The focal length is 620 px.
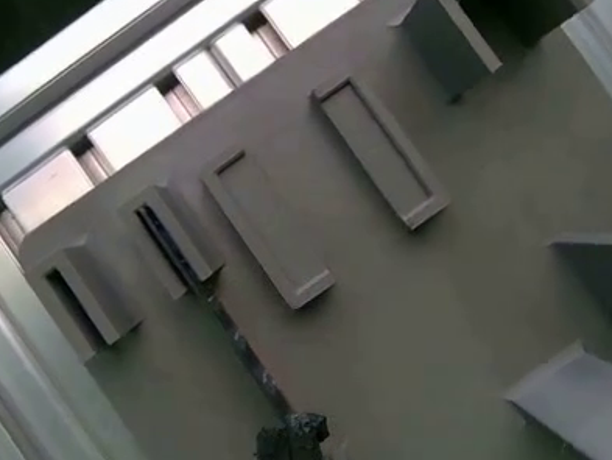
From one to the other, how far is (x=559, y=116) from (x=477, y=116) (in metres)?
0.029

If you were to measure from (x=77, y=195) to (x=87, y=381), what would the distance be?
2.68 inches

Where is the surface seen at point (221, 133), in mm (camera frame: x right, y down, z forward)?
(-30, -34, 217)

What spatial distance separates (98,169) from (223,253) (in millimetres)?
59

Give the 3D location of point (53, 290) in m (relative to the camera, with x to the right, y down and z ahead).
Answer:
(-0.081, 0.020, 0.192)

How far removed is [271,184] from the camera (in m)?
0.212

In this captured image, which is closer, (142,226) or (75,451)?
(142,226)

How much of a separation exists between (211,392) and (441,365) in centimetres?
8.1

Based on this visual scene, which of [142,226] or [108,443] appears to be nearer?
[142,226]

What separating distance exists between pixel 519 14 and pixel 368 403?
0.471 feet

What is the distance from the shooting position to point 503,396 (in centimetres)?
22.5

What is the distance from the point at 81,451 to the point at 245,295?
8.4 cm

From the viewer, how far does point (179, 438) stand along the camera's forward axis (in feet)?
0.720

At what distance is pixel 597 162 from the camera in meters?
0.224

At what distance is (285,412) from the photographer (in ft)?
0.714

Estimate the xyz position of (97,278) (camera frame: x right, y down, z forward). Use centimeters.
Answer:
(-7.2, 1.7, 20.7)

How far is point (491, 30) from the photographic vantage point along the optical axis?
22.2 cm

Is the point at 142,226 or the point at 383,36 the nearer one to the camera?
the point at 142,226

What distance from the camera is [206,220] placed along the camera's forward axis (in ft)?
0.711

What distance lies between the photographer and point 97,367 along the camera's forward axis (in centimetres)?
21.8

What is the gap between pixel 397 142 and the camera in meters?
0.209
